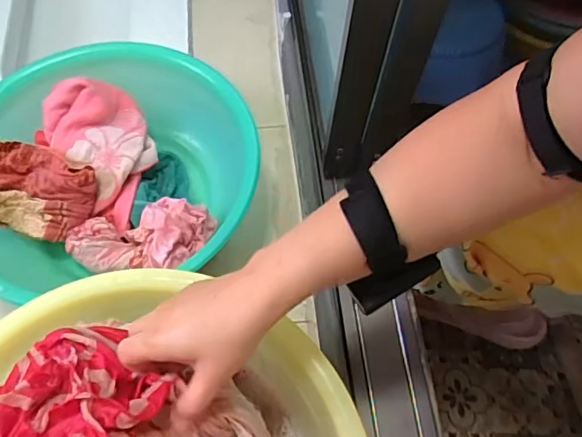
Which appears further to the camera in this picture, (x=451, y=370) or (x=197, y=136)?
(x=451, y=370)

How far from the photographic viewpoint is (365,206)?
1.102 ft

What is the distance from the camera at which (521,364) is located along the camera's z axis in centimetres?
81.2

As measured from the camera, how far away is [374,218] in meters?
0.335

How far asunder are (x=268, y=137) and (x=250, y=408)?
0.430m

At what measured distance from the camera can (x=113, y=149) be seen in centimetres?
64.6

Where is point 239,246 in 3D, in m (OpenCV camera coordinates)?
(-0.071, 0.038, 0.687)

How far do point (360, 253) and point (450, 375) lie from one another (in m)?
0.545

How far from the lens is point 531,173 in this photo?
33.7 cm

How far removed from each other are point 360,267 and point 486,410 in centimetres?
55.2

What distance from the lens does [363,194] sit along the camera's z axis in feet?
1.120

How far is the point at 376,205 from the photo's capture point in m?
0.337

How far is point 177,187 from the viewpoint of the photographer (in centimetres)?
68.3

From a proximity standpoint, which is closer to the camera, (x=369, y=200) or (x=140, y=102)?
(x=369, y=200)

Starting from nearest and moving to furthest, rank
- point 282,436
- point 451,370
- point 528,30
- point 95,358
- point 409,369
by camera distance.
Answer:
point 95,358, point 282,436, point 409,369, point 451,370, point 528,30

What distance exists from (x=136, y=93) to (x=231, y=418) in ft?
1.586

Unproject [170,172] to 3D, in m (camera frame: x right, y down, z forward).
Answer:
(-0.174, -0.066, 0.722)

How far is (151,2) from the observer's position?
96.2 centimetres

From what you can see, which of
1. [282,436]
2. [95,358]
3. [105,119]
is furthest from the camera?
[105,119]

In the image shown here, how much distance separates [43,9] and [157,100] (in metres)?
0.480

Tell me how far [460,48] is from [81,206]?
0.619 metres

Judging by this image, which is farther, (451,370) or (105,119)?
(451,370)

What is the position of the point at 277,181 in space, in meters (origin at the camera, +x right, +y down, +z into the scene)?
(-0.021, -0.053, 0.724)
